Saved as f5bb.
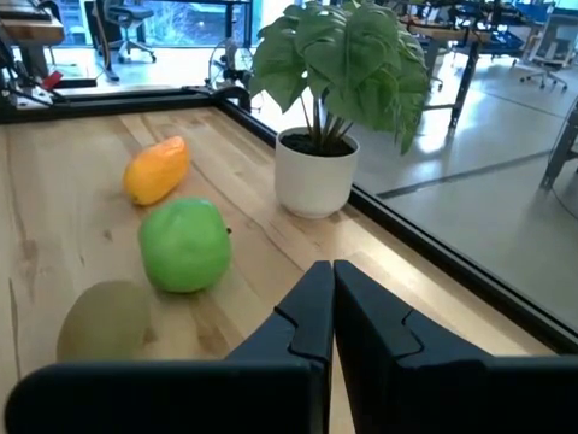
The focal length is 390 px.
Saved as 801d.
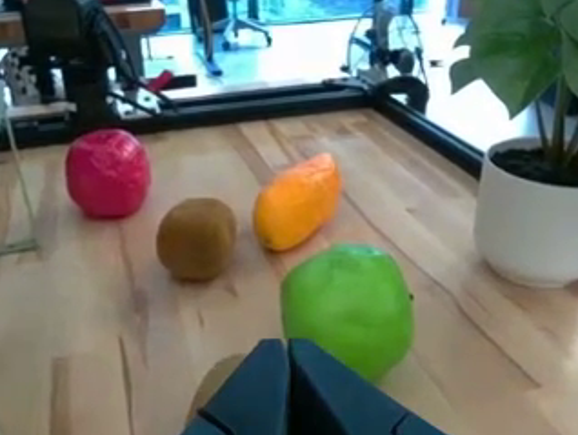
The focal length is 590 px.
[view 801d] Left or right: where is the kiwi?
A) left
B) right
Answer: A
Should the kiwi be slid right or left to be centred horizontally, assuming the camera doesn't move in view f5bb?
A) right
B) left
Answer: A
